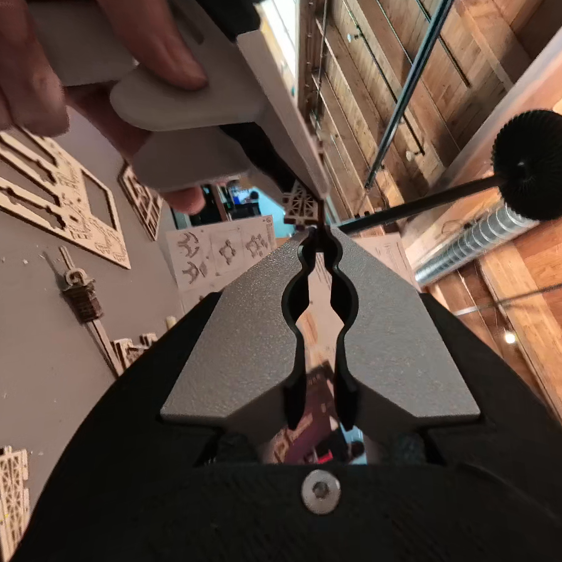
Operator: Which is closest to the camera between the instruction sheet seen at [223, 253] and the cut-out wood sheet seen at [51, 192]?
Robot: cut-out wood sheet
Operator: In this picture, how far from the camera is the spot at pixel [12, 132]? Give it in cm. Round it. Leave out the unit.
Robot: 24
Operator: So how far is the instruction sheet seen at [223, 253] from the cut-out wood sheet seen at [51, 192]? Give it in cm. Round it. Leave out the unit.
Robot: 28
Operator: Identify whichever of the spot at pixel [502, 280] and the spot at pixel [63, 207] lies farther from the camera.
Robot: spot at pixel [502, 280]
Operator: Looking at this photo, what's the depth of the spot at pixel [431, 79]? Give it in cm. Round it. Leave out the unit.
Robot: 360
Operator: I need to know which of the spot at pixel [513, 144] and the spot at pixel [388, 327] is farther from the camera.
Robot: spot at pixel [513, 144]
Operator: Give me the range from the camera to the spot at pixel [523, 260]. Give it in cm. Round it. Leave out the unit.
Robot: 317
